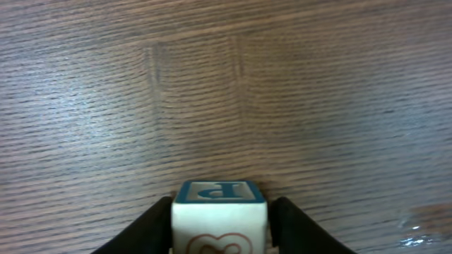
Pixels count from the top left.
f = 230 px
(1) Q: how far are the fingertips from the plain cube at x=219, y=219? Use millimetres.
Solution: 24 mm
